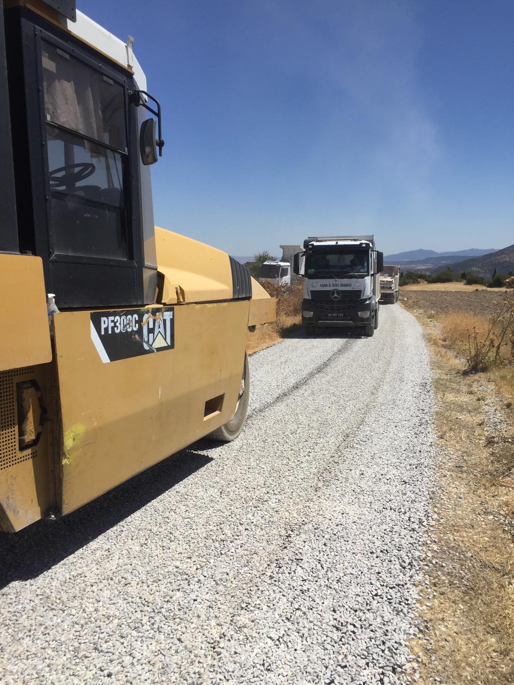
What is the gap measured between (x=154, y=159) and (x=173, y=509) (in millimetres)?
2612

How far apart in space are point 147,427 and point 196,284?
4.22 feet

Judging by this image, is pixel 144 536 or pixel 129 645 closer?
pixel 129 645

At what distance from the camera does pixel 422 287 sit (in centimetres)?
5888

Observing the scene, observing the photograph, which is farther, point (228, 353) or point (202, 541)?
point (228, 353)

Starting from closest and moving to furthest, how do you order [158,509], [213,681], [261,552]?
1. [213,681]
2. [261,552]
3. [158,509]

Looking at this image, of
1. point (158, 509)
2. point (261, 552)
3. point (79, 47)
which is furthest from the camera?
point (158, 509)

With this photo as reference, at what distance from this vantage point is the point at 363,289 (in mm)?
13750

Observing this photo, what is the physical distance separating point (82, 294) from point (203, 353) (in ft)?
4.19

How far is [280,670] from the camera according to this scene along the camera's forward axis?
2143mm

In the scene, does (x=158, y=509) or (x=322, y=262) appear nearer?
(x=158, y=509)

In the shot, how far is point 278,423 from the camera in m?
5.82

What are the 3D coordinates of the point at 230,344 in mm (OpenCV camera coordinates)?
(-241, 17, 4129)

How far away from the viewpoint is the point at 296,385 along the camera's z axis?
25.6 feet

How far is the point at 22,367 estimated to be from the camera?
2.13 m

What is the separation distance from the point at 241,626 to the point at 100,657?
2.29 ft

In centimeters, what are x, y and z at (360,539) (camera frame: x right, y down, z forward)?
(73, 140, 325)

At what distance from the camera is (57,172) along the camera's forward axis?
2449mm

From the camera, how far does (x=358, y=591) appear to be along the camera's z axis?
106 inches

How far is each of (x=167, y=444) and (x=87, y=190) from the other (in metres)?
1.79

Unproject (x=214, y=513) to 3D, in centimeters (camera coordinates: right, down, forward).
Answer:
(-33, 133, 357)

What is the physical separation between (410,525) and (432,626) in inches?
41.4

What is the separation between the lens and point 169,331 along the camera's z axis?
3184mm
